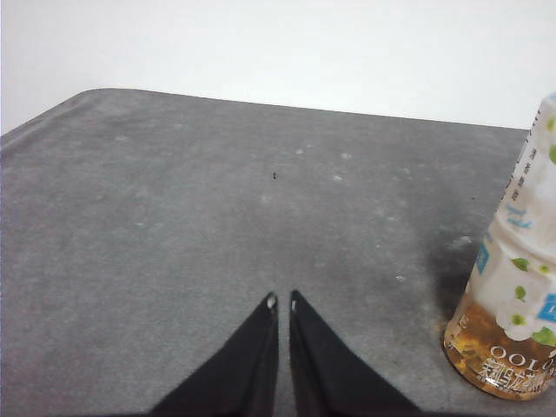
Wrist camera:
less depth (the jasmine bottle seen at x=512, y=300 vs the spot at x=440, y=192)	jasmine bottle seen at x=512, y=300
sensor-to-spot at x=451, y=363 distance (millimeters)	261
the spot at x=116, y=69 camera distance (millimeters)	679
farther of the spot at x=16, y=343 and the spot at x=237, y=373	spot at x=16, y=343
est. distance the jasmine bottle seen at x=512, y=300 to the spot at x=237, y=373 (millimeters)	189
